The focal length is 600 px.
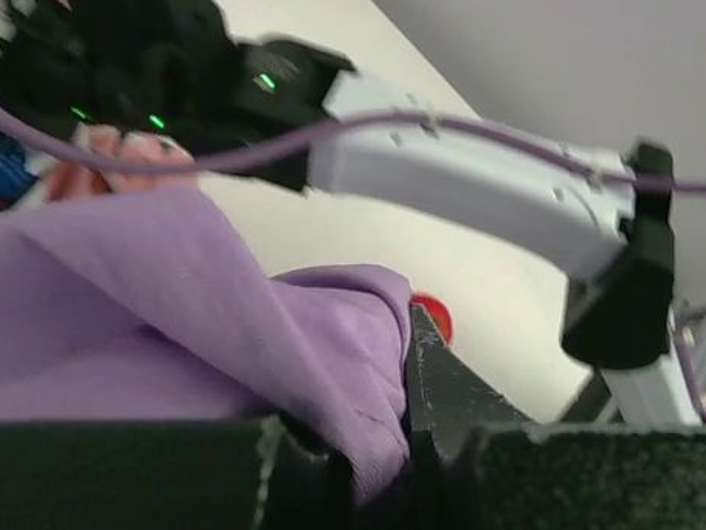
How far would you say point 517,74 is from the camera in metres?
0.84

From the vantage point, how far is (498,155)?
1.069 feet

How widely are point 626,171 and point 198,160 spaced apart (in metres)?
0.24

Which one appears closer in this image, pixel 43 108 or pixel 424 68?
pixel 43 108

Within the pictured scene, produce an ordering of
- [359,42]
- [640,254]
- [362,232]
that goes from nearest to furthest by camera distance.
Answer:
1. [640,254]
2. [362,232]
3. [359,42]

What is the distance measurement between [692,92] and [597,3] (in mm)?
160

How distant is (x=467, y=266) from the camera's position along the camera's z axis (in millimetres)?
714

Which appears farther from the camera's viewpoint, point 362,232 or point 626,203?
point 362,232

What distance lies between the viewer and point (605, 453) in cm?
3.2

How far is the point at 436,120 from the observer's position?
33.0 centimetres

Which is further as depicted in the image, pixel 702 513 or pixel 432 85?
pixel 432 85

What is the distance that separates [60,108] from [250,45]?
11.0 cm

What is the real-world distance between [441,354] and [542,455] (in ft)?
0.24

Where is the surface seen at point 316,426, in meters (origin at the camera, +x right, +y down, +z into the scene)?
(-0.004, 0.020, 0.078)

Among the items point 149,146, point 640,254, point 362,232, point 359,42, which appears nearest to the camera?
point 640,254

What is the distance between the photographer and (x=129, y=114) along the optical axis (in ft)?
1.08

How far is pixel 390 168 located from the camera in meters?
0.33

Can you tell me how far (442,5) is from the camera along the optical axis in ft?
2.86

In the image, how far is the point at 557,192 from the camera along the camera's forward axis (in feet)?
1.04

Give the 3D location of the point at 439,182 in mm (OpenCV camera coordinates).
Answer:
(48, -45, 326)

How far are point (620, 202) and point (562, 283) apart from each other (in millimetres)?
460

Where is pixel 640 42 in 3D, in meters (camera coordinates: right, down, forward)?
(0.351, -0.272, 0.699)

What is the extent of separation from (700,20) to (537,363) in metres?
0.43
